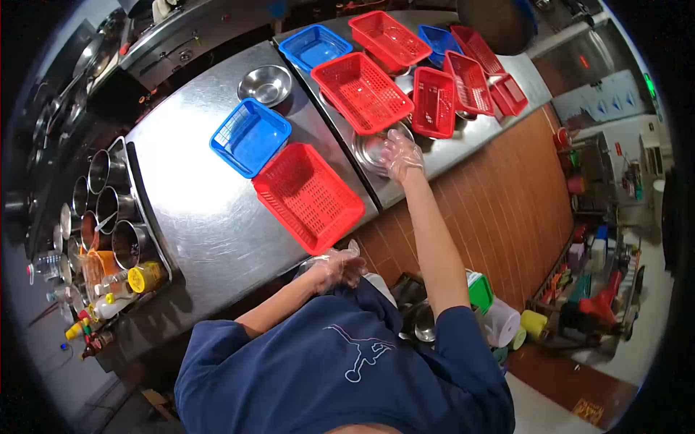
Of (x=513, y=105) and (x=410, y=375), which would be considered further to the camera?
(x=513, y=105)

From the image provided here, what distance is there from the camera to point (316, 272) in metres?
0.46

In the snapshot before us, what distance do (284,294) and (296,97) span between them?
1.902ft

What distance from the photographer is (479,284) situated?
125.2cm

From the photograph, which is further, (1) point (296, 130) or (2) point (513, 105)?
(2) point (513, 105)

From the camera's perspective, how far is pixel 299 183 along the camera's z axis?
2.031 feet

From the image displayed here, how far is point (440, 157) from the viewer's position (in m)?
0.70

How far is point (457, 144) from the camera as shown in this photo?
2.332 ft

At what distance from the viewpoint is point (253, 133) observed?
0.56 meters

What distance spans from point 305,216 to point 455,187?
5.060 feet

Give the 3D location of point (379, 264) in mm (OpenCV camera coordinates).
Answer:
(254, 303, 1513)

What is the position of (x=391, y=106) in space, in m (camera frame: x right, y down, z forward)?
(0.145, -0.343, 0.587)

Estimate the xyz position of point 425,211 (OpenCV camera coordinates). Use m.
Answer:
(0.156, -0.019, 0.403)

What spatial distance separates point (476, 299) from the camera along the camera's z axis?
3.816ft

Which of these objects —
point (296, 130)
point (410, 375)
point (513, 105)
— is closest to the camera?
point (410, 375)

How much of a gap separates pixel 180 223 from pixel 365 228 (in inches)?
44.84

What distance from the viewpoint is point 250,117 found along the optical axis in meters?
0.55

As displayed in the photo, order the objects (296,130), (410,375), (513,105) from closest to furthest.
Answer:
(410,375)
(296,130)
(513,105)

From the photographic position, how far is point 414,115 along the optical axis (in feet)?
1.95

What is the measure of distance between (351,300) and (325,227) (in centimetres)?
23.7

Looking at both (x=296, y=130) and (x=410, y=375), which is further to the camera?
(x=296, y=130)

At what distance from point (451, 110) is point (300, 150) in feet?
1.69

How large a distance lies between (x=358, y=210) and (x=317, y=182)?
0.505ft
